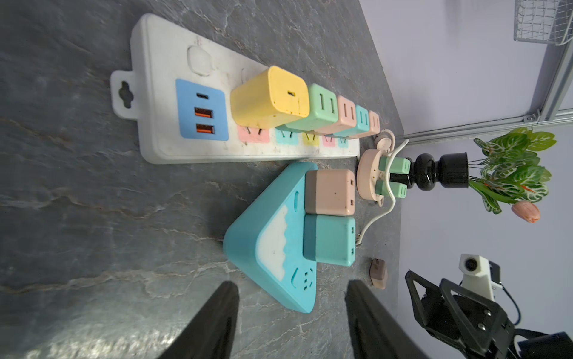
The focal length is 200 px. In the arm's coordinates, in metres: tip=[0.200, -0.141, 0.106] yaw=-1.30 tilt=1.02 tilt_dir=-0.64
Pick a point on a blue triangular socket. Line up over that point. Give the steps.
Blue triangular socket: at (269, 242)
Where the gripper would land: (288, 290)
Gap right in the image ≈ 0.030 m, ignoring height (the point only appears left of the landing spot because of the viewpoint)
Gap up in the image ≈ 0.010 m
Image right, in the arm's axes = (cos(yaw), sin(yaw)) = (cos(-1.30), sin(-1.30)) = (0.267, -0.964)
Image up, in the arm's axes = (-sin(yaw), cos(yaw)) = (0.964, 0.267)
Move = gap right · image right + gap up · image up = 0.030 · (0.267, -0.964) + 0.010 · (0.964, 0.267) = (0.018, -0.026) m
Goal = tip + move = (0.200, -0.141) + (0.018, -0.026) = (0.218, -0.167) m
Length of the move = √(0.018² + (-0.026)²) = 0.032 m
Lined up before the move (within 0.02 m)? 0.032 ≥ 0.02, so no
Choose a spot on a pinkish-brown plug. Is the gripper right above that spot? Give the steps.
Pinkish-brown plug: at (330, 192)
Where the gripper would land: (288, 290)
Gap right in the image ≈ 0.094 m
Gap up in the image ≈ 0.044 m
Image right, in the arm's axes = (cos(yaw), sin(yaw)) = (cos(-1.30), sin(-1.30)) = (0.267, -0.964)
Image up, in the arm's axes = (-sin(yaw), cos(yaw)) = (0.964, 0.267)
Move = gap right · image right + gap up · image up = 0.094 · (0.267, -0.964) + 0.044 · (0.964, 0.267) = (0.068, -0.079) m
Goal = tip + move = (0.200, -0.141) + (0.068, -0.079) = (0.268, -0.220) m
Length of the move = √(0.068² + (-0.079)²) = 0.104 m
Lined up (within 0.02 m)? 0.104 ≥ 0.02, so no
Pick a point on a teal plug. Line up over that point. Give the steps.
Teal plug: at (330, 241)
Where the gripper would land: (288, 290)
Gap right in the image ≈ 0.093 m
Gap up in the image ≈ 0.003 m
Image right, in the arm's axes = (cos(yaw), sin(yaw)) = (cos(-1.30), sin(-1.30)) = (0.267, -0.964)
Image up, in the arm's axes = (-sin(yaw), cos(yaw)) = (0.964, 0.267)
Move = gap right · image right + gap up · image up = 0.093 · (0.267, -0.964) + 0.003 · (0.964, 0.267) = (0.028, -0.089) m
Goal = tip + move = (0.200, -0.141) + (0.028, -0.089) = (0.228, -0.230) m
Length of the move = √(0.028² + (-0.089)²) = 0.093 m
Lined up before the move (within 0.02 m)? 0.093 ≥ 0.02, so no
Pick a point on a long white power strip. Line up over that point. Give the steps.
Long white power strip: at (173, 77)
Where the gripper would land: (288, 290)
Gap right in the image ≈ -0.029 m
Gap up in the image ≈ 0.108 m
Image right, in the arm's axes = (cos(yaw), sin(yaw)) = (cos(-1.30), sin(-1.30)) = (0.267, -0.964)
Image up, in the arm's axes = (-sin(yaw), cos(yaw)) = (0.964, 0.267)
Move = gap right · image right + gap up · image up = -0.029 · (0.267, -0.964) + 0.108 · (0.964, 0.267) = (0.096, 0.057) m
Goal = tip + move = (0.200, -0.141) + (0.096, 0.057) = (0.296, -0.084) m
Length of the move = √(0.096² + 0.057²) = 0.112 m
Lined up before the move (within 0.02 m)? 0.112 ≥ 0.02, so no
